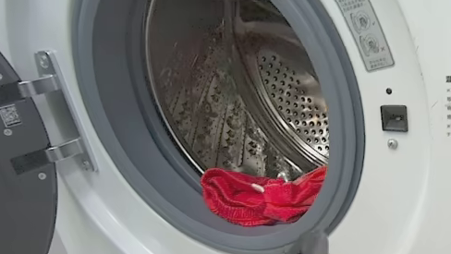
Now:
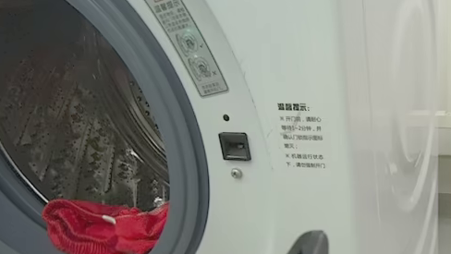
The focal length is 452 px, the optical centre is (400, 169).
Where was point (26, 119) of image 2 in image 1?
[179, 97]
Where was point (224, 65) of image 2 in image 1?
[393, 41]
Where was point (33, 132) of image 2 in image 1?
[184, 109]
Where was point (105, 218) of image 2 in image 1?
[254, 186]
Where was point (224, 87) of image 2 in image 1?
[390, 62]
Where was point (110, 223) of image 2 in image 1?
[258, 191]
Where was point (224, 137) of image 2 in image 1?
[384, 109]
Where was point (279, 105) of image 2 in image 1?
[447, 78]
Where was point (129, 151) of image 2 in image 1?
[257, 130]
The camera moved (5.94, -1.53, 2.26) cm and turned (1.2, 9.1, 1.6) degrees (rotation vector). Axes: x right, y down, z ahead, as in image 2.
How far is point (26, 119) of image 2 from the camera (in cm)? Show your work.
In image 1: (179, 97)
Lens distortion: too large to triangulate
Depth by eye ≈ 54.9 cm
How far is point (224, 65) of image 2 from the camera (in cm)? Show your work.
In image 1: (393, 41)
Lens distortion: small
Without the rotation = (393, 41) rotated by (-1.2, -9.1, -1.6) degrees = (317, 51)
Disparity in x = 317 - 224 = 93 px
Pixels from centre = 317 - 400 = -83 px
Depth = (focal length · move right - pixels from centre · move ahead) / disparity = (452 · 5.94 - (-83) · 2.26) / 93 = (2684.88 - (-187.58)) / 93 = 2872.46 / 93 = 30.9 cm
